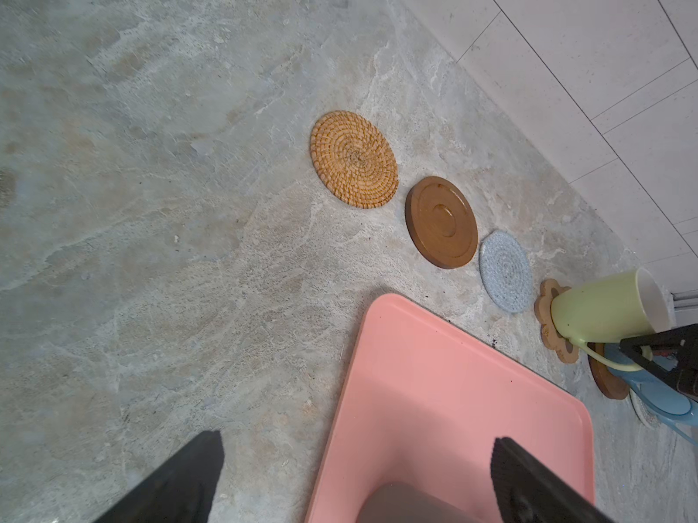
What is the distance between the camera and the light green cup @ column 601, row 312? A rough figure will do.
~37 cm
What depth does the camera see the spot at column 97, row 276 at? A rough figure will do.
~20 cm
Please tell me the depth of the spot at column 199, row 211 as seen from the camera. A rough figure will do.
~24 cm
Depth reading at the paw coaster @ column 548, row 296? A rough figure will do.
~42 cm
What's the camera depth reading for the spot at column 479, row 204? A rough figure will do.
~41 cm
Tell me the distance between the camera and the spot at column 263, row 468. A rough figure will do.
~21 cm
